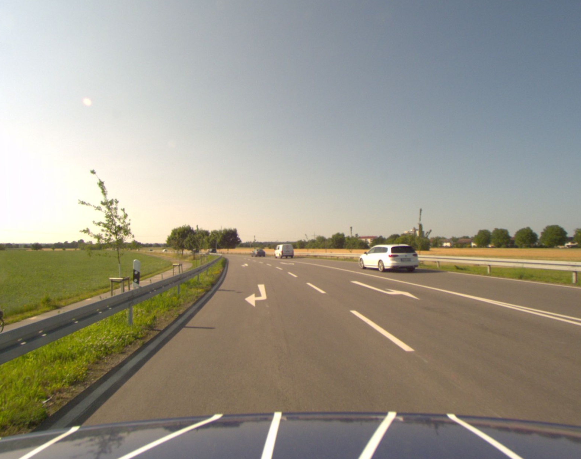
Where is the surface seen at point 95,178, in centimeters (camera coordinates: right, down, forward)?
(-778, -200, 1315)

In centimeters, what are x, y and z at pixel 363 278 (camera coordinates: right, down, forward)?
(336, 232, 1584)

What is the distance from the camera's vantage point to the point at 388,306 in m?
8.81

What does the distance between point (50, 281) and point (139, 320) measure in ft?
117

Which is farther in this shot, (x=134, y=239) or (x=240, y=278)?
(x=240, y=278)

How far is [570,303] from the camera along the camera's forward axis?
343 inches

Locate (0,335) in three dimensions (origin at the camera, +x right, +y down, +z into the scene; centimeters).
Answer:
(-1236, 451, 1364)

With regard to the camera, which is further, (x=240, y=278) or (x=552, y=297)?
(x=240, y=278)

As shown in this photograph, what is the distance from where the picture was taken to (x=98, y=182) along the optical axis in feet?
43.3

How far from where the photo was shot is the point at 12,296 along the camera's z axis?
943 inches

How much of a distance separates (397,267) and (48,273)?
4463 centimetres

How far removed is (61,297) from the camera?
2346 centimetres

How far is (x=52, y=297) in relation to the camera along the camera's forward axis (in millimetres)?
21981

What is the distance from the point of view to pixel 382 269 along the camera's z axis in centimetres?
1781

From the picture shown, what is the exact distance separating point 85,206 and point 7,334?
694 cm

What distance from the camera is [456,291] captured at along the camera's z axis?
11.0 m

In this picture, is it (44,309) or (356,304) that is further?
(44,309)

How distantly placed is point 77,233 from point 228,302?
24.6 ft

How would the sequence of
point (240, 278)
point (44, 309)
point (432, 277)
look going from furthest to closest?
point (44, 309) > point (240, 278) > point (432, 277)

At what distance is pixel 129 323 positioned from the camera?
638 cm

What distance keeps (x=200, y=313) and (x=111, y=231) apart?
737cm

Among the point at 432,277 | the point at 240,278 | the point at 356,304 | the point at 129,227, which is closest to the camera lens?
the point at 356,304

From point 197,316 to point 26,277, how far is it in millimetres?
41865
